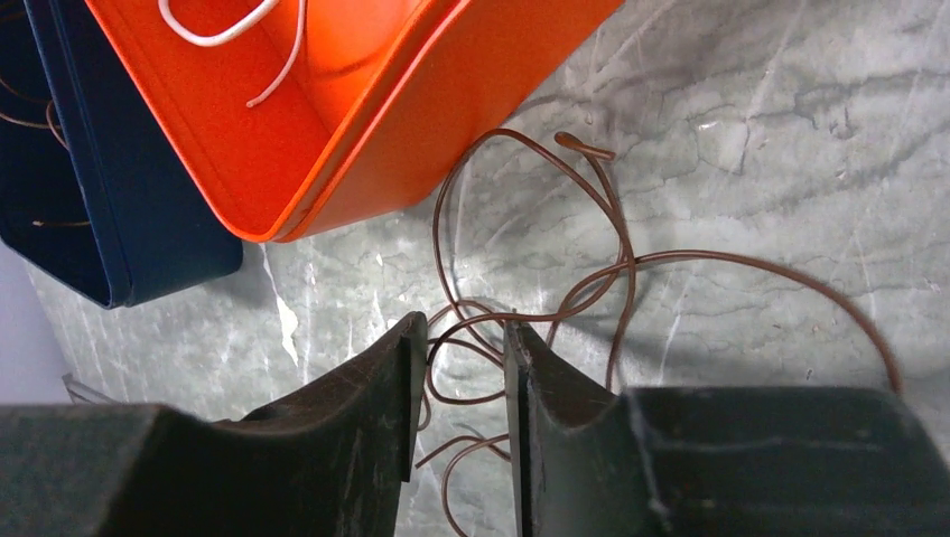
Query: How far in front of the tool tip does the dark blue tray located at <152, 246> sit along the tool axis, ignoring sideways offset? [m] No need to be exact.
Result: 0.06 m.
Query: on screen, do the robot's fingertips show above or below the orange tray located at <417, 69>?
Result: Below.
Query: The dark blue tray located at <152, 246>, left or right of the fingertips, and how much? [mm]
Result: Left 143 mm.
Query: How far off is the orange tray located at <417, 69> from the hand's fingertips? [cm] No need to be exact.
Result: 8 cm.
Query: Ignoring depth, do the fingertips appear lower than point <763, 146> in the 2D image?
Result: Yes.
